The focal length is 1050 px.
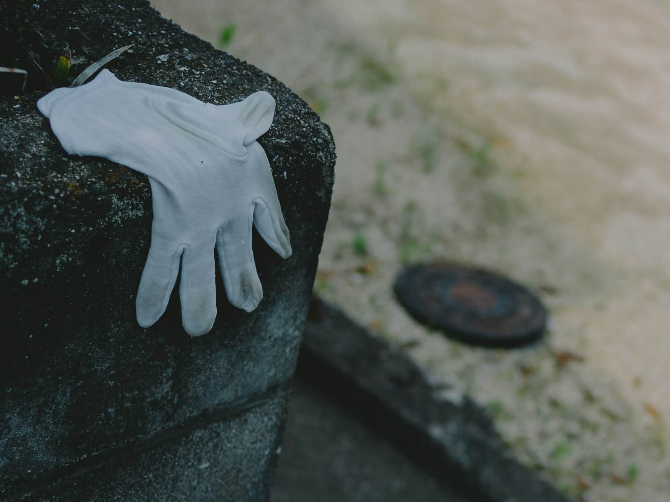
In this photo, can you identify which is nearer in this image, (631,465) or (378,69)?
(631,465)

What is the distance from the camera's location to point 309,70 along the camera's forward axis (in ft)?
18.4

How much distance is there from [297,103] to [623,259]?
11.7 ft

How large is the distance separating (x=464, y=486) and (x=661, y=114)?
355 cm

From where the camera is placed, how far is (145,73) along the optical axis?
1.60 meters

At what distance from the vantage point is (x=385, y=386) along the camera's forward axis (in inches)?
145

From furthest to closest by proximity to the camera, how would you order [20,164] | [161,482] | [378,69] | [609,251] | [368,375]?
[378,69] → [609,251] → [368,375] → [161,482] → [20,164]

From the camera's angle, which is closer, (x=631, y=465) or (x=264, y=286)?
(x=264, y=286)

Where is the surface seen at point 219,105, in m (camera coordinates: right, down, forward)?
(-0.16, -0.21, 1.56)

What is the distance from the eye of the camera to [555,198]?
17.2 feet

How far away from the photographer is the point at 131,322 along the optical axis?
4.65 ft

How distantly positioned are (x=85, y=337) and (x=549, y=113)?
4915 millimetres

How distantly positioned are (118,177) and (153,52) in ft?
1.22

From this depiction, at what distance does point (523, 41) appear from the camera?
6647 millimetres

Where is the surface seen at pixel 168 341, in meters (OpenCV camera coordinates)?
(-0.22, 0.13, 1.48)

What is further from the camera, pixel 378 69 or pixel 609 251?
pixel 378 69

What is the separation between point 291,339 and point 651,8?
664cm

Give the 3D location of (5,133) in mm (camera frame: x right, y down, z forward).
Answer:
(-400, -141, 1378)

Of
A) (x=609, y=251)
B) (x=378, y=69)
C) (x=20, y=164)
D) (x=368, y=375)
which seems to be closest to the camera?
(x=20, y=164)

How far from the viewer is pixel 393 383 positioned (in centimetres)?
369

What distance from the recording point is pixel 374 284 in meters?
4.35

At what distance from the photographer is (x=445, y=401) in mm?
3681

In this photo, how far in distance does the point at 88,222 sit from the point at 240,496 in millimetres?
691
